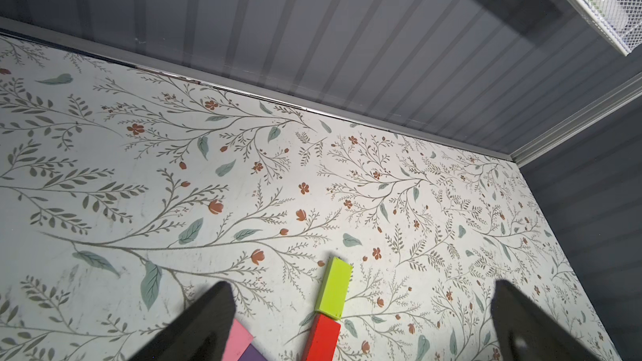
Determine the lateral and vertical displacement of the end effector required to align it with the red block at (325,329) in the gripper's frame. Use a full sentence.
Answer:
The alignment correction needed for the red block at (325,329) in the gripper's own frame is 0.039 meters left and 0.218 meters down.
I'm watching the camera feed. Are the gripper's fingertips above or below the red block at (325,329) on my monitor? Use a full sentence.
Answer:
In the shot, the gripper's fingertips are above the red block at (325,329).
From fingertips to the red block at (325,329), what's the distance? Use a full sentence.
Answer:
From the fingertips, the distance to the red block at (325,329) comes to 0.249 meters.
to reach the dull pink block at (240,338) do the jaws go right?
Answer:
nope
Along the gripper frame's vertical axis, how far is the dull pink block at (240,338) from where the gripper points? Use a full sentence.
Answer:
For the arm to point straight at the dull pink block at (240,338), its up/down shift in the gripper's own frame is 0.181 meters down.
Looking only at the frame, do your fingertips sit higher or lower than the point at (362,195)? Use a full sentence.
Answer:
In the frame, the fingertips appear lower than the point at (362,195).
